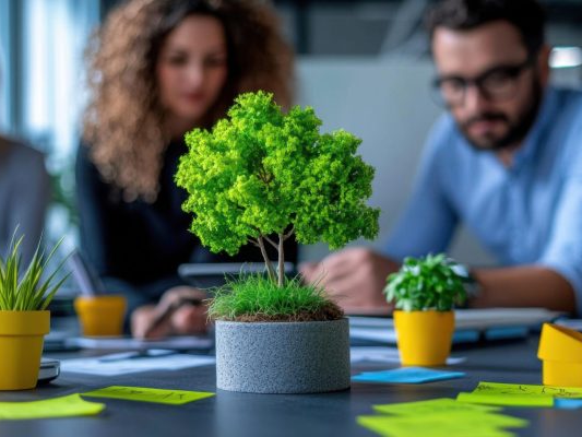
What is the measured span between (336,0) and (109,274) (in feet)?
23.0

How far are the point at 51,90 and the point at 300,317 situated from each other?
4.91 m

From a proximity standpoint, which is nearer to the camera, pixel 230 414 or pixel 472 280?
pixel 230 414

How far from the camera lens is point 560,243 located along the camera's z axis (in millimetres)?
2321

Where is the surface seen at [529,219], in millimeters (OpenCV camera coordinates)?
(728, 2, 2668)

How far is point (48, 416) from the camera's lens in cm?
79

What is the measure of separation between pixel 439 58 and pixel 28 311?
1.88 m

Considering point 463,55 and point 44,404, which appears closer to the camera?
point 44,404

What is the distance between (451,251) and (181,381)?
7.83ft

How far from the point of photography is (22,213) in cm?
272

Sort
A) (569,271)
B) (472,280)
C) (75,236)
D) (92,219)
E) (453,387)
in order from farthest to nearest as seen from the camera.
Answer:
1. (75,236)
2. (92,219)
3. (569,271)
4. (472,280)
5. (453,387)

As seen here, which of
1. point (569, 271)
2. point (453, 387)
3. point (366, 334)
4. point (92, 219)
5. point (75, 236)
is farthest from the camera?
point (75, 236)

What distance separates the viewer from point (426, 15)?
110 inches

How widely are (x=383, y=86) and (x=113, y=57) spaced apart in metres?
1.20

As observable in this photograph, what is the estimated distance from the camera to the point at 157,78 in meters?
2.52

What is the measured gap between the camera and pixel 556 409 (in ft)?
2.74

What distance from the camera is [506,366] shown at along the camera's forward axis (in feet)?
3.98

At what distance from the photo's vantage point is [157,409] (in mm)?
840

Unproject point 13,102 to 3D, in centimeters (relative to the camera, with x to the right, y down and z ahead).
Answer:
(-173, -72, 530)

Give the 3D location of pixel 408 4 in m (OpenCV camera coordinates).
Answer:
(1.17, -2.13, 8.64)

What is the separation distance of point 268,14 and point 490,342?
151cm

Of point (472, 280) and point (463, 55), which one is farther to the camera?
point (463, 55)

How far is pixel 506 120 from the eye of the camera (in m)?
2.57
